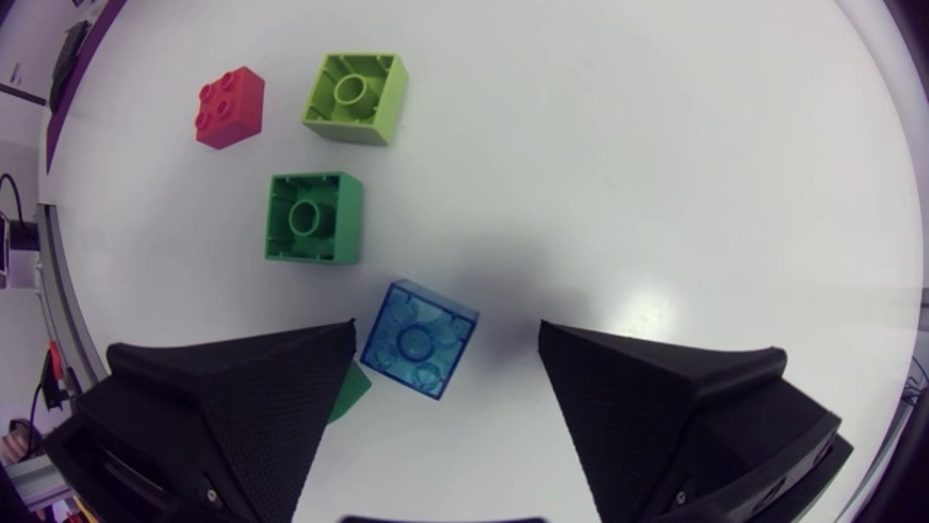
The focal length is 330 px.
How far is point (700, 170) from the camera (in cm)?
11.3
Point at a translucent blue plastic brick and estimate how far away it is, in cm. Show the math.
Location: (418, 337)
Opposite edges: (375, 319), (461, 357)
Apparent size = √((461 − 375)² + (357 − 319)²) = 94 px
Physical size ≈ 3.2 cm
Distance = focal length × physical size ÷ apparent size = 330 × 3.2 ÷ 94 = 11.2 cm
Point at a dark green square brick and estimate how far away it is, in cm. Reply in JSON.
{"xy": [314, 218], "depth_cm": 12.0}
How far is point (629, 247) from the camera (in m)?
0.116
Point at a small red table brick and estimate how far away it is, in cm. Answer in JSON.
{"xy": [232, 106], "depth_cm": 11.9}
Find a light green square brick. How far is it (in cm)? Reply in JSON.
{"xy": [356, 99], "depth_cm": 10.8}
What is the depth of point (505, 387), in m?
0.119
